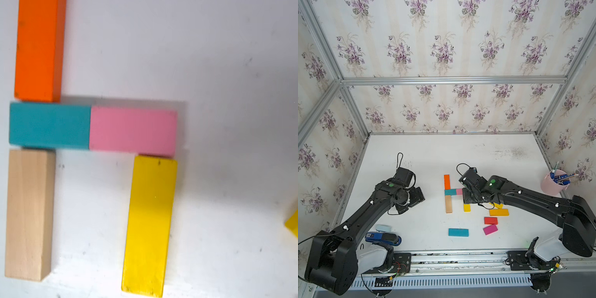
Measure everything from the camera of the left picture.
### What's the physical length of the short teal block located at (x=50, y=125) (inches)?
about 2.3 in

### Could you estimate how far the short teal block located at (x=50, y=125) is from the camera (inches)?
about 7.1 in

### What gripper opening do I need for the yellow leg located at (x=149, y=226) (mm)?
about 29 mm

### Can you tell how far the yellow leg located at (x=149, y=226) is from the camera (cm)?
about 17.8 cm

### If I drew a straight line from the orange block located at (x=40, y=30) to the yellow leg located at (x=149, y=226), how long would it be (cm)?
about 14.6 cm

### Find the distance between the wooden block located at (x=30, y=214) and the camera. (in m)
about 0.186 m

